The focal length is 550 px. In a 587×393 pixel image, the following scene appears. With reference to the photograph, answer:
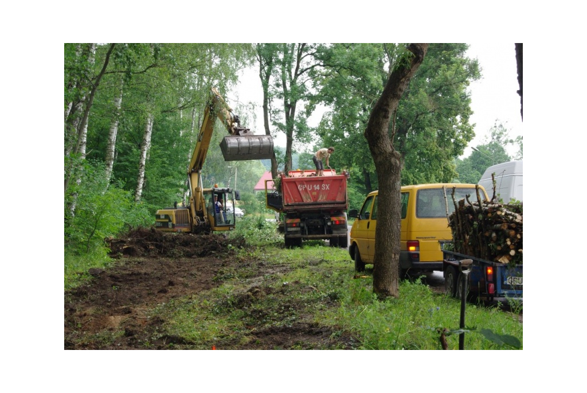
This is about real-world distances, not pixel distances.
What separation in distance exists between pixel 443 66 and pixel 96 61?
1886 cm

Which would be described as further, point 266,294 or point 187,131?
point 187,131

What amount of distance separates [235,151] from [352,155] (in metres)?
13.9

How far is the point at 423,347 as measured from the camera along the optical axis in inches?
203

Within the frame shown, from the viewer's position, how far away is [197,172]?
62.9 ft

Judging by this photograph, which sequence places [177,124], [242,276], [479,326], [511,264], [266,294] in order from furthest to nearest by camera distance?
[177,124], [242,276], [266,294], [511,264], [479,326]

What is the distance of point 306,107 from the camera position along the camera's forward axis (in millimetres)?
24938

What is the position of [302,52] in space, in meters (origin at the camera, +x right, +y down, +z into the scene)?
(0.40, -6.43, 24.58)

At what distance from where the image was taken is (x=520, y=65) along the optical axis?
485 cm

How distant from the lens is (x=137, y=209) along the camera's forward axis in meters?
20.3

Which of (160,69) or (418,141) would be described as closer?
(160,69)

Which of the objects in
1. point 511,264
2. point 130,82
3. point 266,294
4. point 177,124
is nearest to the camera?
point 511,264

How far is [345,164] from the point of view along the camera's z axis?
1078 inches

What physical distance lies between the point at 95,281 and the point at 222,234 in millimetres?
7856

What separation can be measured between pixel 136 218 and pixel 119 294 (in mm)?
10104

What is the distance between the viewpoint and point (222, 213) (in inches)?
738

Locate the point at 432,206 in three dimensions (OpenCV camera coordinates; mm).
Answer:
(2310, 162, 9133)

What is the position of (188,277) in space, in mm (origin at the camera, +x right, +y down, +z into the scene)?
(-2256, 1746, 11789)

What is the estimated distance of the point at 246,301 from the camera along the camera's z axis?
818 centimetres

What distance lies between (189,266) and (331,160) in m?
14.8

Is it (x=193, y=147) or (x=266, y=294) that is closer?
(x=266, y=294)

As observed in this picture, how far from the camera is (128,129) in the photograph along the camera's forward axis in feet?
65.3

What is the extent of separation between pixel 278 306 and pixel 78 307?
3.27 m
